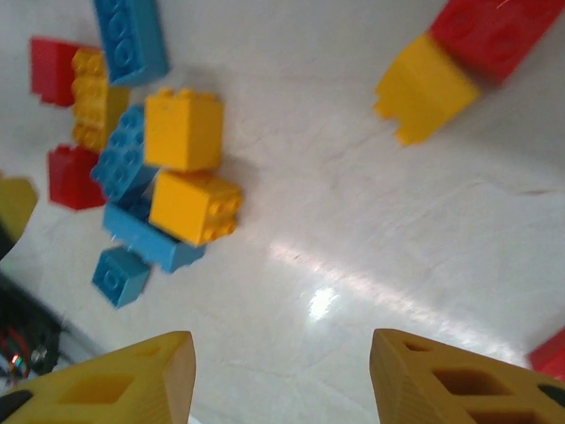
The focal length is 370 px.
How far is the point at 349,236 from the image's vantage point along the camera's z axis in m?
0.197

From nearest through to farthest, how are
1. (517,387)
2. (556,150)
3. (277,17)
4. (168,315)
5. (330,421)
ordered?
(517,387) → (556,150) → (277,17) → (330,421) → (168,315)

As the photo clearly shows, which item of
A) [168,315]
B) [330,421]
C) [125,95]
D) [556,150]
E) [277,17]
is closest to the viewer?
[556,150]

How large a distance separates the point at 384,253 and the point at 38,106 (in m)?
0.302

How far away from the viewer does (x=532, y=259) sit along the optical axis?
161 mm

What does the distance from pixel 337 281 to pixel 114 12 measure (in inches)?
8.13

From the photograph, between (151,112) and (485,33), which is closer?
(485,33)

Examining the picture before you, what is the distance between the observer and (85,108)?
248mm

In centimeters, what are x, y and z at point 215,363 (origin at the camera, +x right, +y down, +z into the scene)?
(-4.8, 10.7, 25.9)

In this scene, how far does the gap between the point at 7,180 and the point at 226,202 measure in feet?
0.388

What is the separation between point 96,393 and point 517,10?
0.155m

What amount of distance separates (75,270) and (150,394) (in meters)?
0.301

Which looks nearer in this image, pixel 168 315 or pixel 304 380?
pixel 304 380

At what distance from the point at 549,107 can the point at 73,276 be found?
354 millimetres

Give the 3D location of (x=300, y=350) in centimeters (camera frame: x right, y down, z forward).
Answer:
(1.1, 8.4, 22.4)

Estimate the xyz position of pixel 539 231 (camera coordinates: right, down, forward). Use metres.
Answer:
(0.109, 0.008, 0.158)

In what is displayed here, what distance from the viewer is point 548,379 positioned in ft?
0.218

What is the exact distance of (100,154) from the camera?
258 mm

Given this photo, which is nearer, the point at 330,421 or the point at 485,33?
the point at 485,33

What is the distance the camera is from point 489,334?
0.570 feet

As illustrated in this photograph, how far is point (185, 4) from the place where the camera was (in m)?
0.220

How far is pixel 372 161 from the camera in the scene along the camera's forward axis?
0.607 feet

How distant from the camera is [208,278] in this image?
24.9 cm
